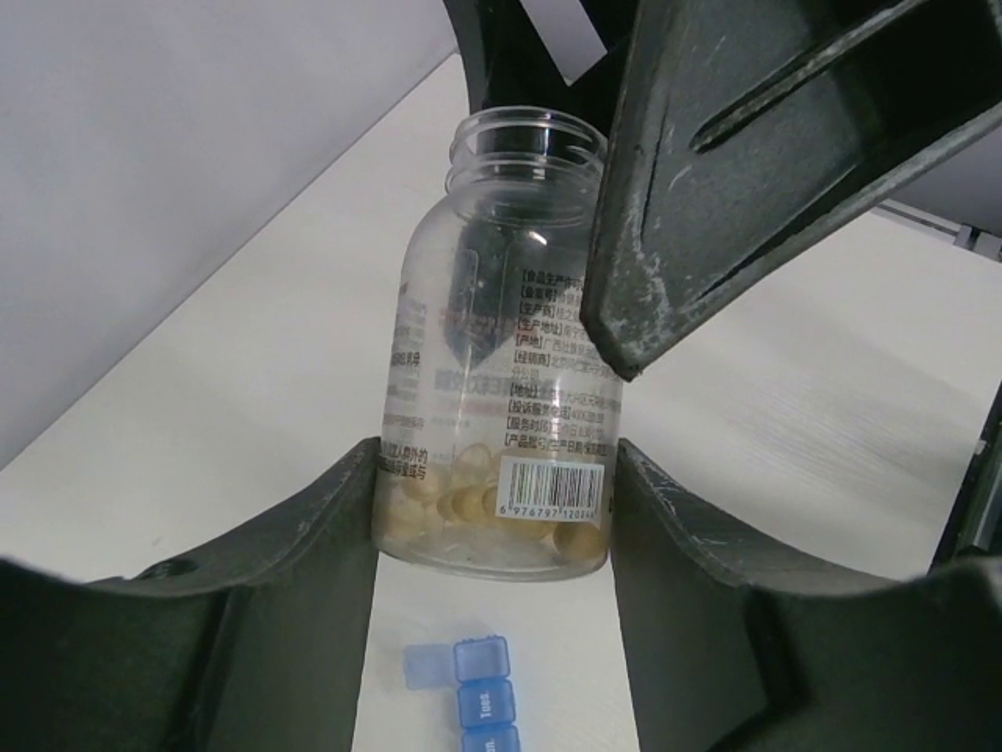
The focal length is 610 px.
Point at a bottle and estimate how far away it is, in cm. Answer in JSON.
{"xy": [503, 395], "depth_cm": 11.8}
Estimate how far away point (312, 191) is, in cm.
69.3
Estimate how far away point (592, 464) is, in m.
0.12
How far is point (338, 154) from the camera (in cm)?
71.8
